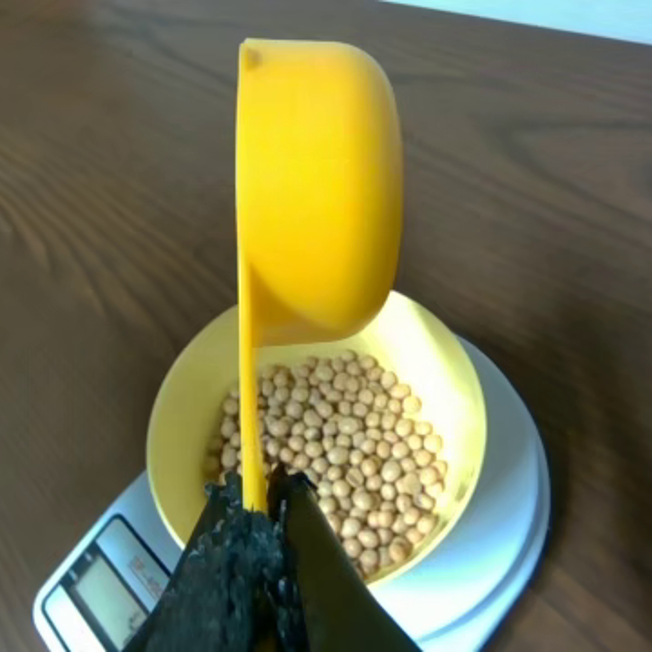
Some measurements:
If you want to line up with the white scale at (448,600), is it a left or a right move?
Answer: Right
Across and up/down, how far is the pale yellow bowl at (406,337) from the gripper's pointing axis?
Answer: Right 0.060 metres; down 0.025 metres
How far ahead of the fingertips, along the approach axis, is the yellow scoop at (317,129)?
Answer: About 0.035 metres
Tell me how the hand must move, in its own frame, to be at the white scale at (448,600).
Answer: Right 0.070 metres; down 0.099 metres; forward 0.072 metres
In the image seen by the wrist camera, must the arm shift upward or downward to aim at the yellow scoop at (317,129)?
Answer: Up
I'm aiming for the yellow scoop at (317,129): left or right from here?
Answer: Right
